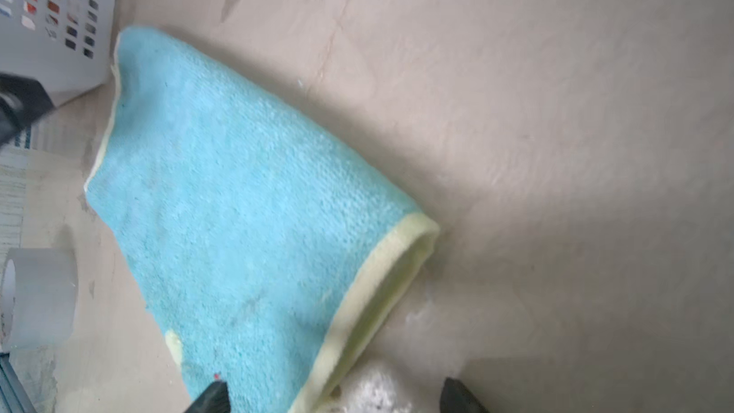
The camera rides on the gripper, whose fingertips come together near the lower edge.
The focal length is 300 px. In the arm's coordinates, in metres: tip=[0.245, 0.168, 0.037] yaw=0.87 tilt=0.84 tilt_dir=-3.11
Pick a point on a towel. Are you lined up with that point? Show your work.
Towel: at (275, 245)
Going straight down, the gripper lands at: (371, 377)
Error right in the image ≈ -0.030 m
Error up in the image ≈ 0.047 m
Image right, in the arm's axes = (cos(yaw), sin(yaw)) = (cos(0.87), sin(0.87)) = (0.645, 0.764)
Image up, in the arm's axes = (-sin(yaw), cos(yaw)) = (-0.764, 0.645)
Move = error right × image right + error up × image up = -0.030 × (0.645, 0.764) + 0.047 × (-0.764, 0.645) = (-0.055, 0.007) m
New position = tip + move = (0.245, 0.168) + (-0.055, 0.007) = (0.190, 0.175) m
Distance to move = √((-0.055)² + 0.007²) = 0.055 m
Lined up (within 0.02 m)? 0.055 ≥ 0.02, so no
